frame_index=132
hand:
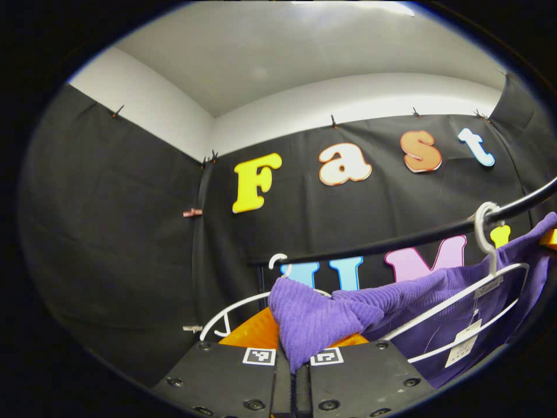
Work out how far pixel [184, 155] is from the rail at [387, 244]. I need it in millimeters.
1257 millimeters
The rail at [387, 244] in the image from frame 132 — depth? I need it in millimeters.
203 millimeters
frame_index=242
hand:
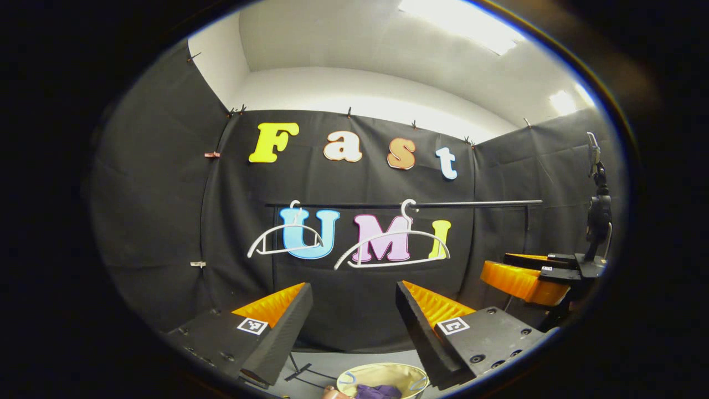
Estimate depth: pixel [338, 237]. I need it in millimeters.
890 millimeters
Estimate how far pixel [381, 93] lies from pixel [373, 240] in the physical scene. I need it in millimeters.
1520 millimeters
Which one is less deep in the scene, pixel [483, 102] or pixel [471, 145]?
pixel [471, 145]
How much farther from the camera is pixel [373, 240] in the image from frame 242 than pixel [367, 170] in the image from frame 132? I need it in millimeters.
209 millimeters
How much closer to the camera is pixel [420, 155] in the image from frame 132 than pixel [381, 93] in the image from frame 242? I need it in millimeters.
804 millimeters
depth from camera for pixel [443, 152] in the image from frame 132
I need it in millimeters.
542 millimeters
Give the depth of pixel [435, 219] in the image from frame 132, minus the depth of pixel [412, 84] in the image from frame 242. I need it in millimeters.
-1009 millimeters
